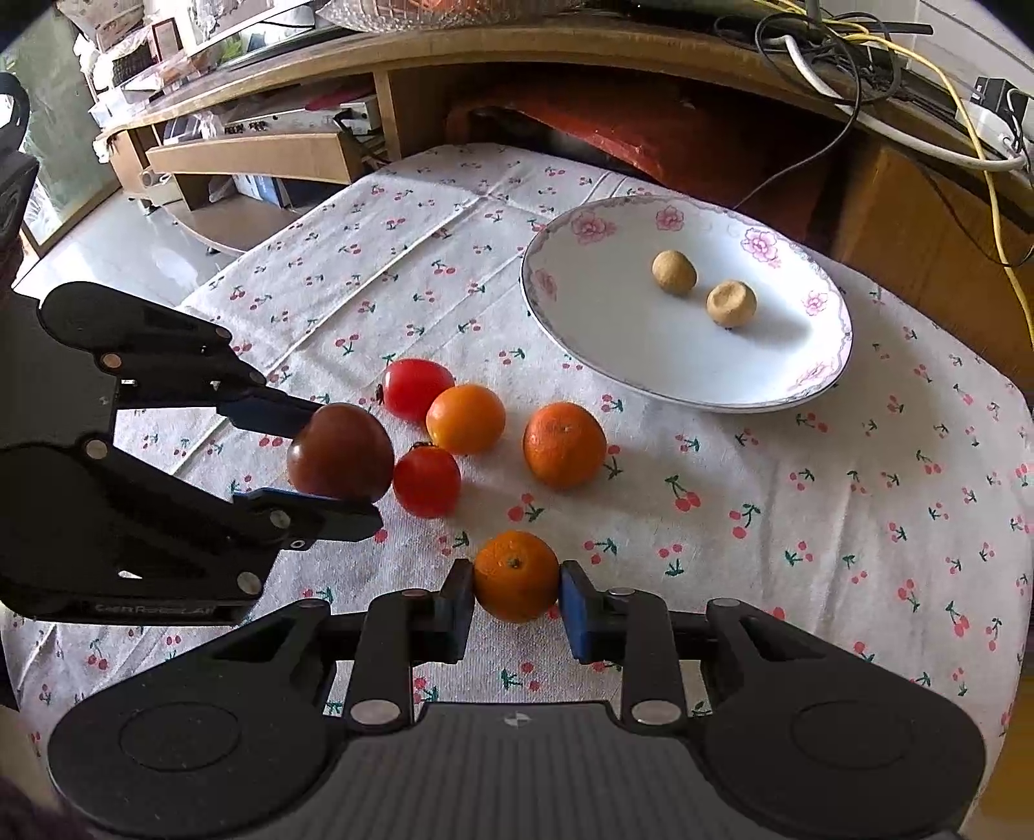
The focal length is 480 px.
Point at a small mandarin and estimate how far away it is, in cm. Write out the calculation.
Location: (515, 574)
Endpoints: (516, 530), (516, 623)
Apparent span = 623 − 530 = 93 px
Physical span ≈ 2.8 cm
Depth = focal length × physical span ÷ apparent span = 480 × 2.8 ÷ 93 = 14.5 cm
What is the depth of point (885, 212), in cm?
21.7
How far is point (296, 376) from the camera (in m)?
0.244
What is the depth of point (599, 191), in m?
0.327
